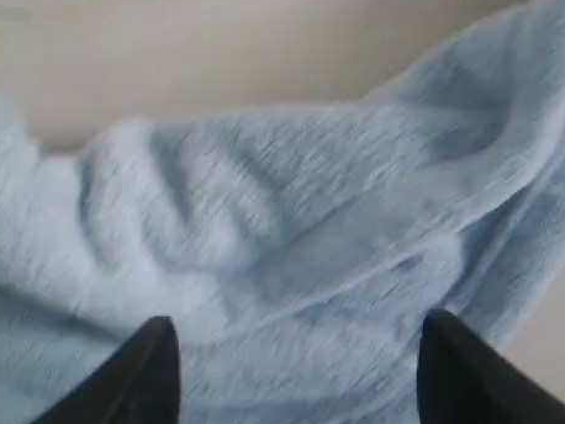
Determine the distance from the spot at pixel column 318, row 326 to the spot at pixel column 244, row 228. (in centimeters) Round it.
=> I get 4 cm.
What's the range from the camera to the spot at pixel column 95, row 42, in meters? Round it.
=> Around 0.23 m.
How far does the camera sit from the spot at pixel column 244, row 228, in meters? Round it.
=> Estimated at 0.20 m.
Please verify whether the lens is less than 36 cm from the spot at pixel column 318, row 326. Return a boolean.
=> True
